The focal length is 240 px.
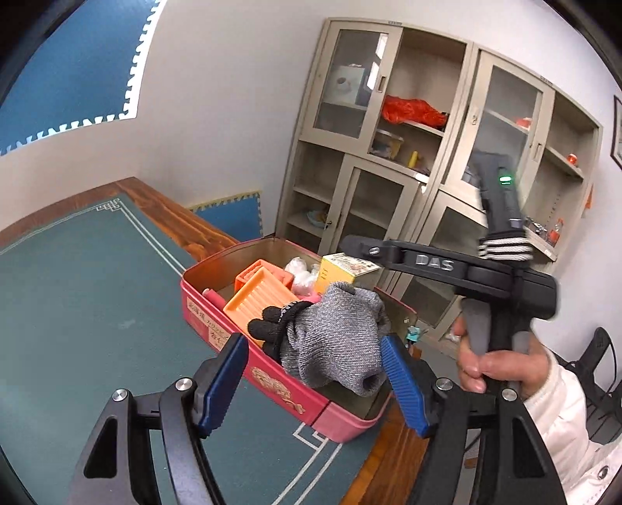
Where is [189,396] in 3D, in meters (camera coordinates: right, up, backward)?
(-0.043, -0.042, -0.066)

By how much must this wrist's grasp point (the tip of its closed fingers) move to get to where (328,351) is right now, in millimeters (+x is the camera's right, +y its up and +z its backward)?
(10, -19, -30)

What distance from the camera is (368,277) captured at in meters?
0.258

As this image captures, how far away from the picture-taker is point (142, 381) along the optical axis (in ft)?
0.579

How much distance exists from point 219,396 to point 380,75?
137.5cm

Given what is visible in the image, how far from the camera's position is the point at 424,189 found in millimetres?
1054

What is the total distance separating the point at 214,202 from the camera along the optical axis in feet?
3.428

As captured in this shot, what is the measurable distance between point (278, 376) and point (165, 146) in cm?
91.8

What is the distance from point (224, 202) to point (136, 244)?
80.7cm

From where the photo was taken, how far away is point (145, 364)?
0.630ft

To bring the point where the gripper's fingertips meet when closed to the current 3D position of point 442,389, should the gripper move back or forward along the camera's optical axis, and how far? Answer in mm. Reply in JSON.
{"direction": "back", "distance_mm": 61}

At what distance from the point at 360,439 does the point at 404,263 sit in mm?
177

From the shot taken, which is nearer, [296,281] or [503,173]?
[503,173]

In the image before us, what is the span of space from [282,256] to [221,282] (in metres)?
0.105

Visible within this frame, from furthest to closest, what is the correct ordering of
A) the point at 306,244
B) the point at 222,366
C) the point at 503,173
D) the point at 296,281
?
the point at 306,244 → the point at 296,281 → the point at 503,173 → the point at 222,366

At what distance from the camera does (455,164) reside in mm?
915

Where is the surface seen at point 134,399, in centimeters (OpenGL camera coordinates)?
(-6.7, -4.7, -6.1)

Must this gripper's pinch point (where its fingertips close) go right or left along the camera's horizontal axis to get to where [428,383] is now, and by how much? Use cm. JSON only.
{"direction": "right", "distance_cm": 4.3}

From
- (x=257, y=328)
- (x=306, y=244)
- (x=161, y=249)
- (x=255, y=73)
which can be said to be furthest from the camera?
(x=306, y=244)

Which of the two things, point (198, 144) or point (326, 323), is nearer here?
point (326, 323)

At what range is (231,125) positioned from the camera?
0.882 meters

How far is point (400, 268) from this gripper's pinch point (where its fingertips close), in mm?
66

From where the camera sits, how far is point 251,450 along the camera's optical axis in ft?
0.531

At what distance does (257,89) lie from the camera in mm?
859

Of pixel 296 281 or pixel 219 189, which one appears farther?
pixel 219 189

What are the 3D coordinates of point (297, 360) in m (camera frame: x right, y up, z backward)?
(-0.012, -0.064, -0.167)

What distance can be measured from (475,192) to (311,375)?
1.183 metres
